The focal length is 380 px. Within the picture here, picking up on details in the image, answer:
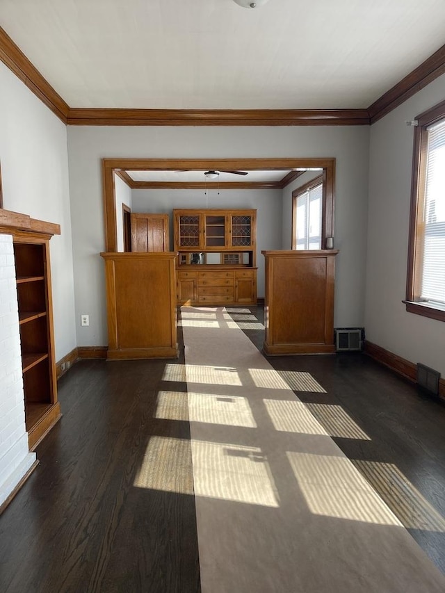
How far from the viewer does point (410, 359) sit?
350 cm

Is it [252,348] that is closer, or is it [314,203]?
[252,348]

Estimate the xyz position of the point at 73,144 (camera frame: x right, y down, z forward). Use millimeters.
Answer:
(-1611, -1645, 4117)

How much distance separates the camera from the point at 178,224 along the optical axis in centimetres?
802

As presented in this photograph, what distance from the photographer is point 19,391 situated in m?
2.04

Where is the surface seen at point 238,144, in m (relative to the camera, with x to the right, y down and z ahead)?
(0.18, -1.69, 4.24)

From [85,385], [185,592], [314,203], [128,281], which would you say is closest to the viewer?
[185,592]

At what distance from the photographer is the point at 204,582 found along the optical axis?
4.45 ft

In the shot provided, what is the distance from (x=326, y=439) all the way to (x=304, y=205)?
202 inches

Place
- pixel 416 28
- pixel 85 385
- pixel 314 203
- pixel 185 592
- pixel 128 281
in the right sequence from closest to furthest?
pixel 185 592 < pixel 416 28 < pixel 85 385 < pixel 128 281 < pixel 314 203

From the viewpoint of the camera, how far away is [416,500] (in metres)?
1.80

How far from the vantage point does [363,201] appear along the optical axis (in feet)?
14.3

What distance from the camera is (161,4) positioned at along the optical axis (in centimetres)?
235

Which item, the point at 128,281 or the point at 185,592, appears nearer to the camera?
the point at 185,592

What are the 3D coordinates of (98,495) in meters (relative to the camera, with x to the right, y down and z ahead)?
(-0.61, 0.97, 1.87)

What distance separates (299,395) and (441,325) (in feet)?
4.14

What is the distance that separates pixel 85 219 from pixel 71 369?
163 cm

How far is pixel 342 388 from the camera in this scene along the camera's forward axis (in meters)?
3.29

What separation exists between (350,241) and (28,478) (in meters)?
3.82

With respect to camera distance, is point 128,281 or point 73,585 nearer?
point 73,585

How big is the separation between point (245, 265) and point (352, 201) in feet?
13.5

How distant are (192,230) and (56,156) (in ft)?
14.5

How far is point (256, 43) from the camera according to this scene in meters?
2.80
